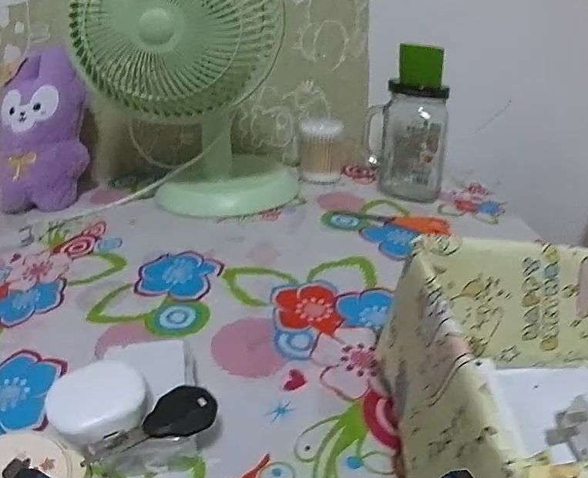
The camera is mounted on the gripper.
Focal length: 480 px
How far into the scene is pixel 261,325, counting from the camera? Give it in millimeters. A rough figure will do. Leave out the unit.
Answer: 339
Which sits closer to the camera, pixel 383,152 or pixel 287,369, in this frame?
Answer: pixel 287,369
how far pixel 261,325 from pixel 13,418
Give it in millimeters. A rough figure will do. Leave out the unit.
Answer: 186
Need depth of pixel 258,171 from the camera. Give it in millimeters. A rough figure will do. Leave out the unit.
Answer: 581
